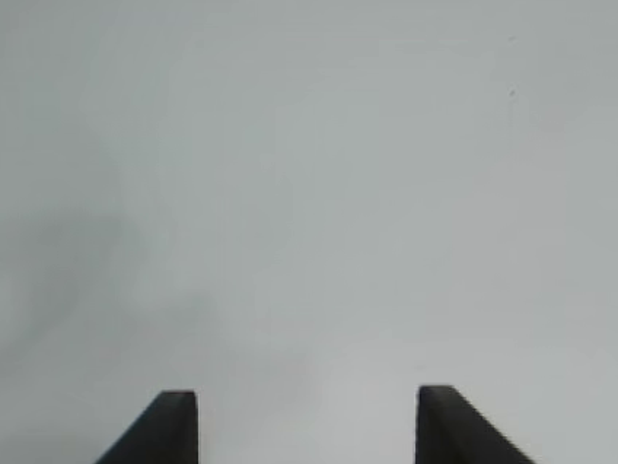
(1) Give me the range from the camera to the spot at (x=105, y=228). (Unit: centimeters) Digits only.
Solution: 39
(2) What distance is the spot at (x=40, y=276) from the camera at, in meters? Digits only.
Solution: 0.37
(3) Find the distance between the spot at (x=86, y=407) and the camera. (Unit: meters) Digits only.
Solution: 0.33
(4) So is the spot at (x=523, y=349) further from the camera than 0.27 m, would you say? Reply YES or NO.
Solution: YES
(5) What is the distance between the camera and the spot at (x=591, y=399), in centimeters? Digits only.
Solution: 32
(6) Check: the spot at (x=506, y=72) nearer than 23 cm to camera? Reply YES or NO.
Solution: NO
